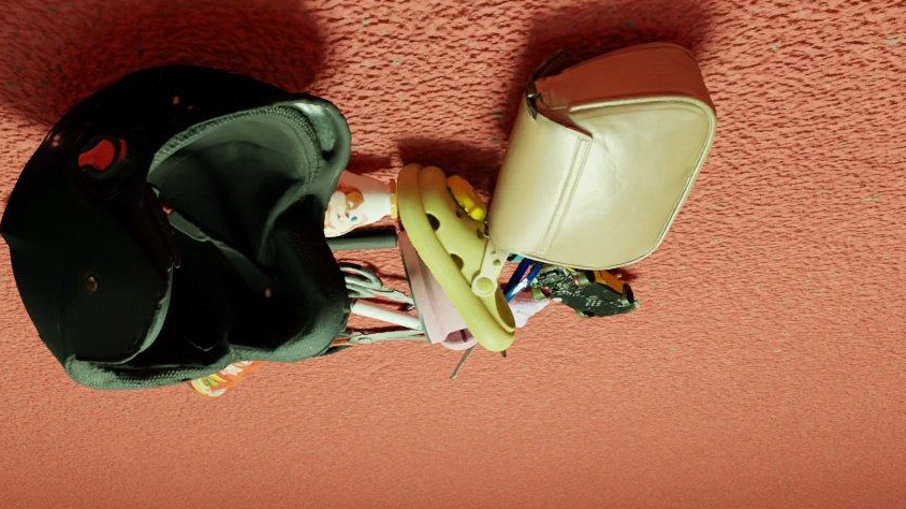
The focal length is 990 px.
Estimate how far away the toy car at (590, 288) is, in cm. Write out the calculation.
Opposite edges: (529, 288), (635, 298)
True size ≈ 11.8 cm
Size in pixels = √((635 - 529)² + (298 - 288)²) = 106 px
Depth = focal length · true size / size in pixels = 990 · 11.8 / 106 = 110.2 cm
